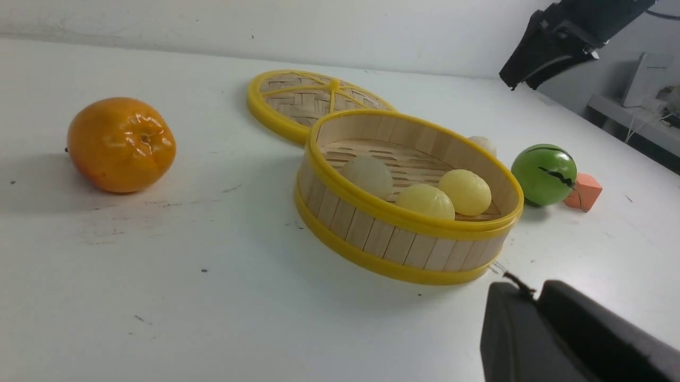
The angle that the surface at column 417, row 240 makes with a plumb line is 2°.
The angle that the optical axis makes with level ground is 30°.
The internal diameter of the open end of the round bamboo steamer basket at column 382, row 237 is 8.5in.
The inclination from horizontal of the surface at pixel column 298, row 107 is 12°.
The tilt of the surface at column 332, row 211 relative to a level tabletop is 88°.
